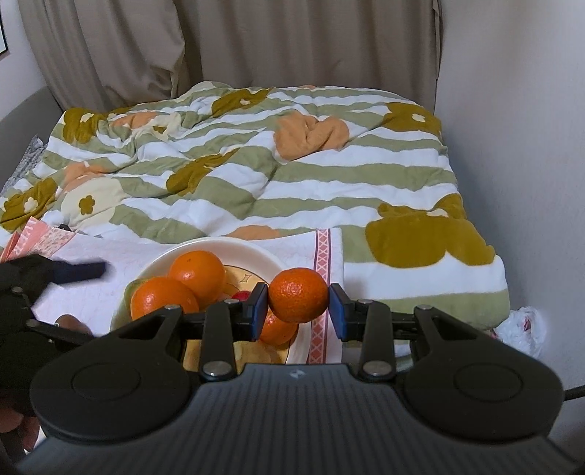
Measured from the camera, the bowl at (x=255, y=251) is 0.266 m away.
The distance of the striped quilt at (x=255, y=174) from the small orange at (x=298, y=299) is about 0.558 m.
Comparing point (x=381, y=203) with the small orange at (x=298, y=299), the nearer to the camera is the small orange at (x=298, y=299).
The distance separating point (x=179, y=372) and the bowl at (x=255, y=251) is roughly 0.214 m.
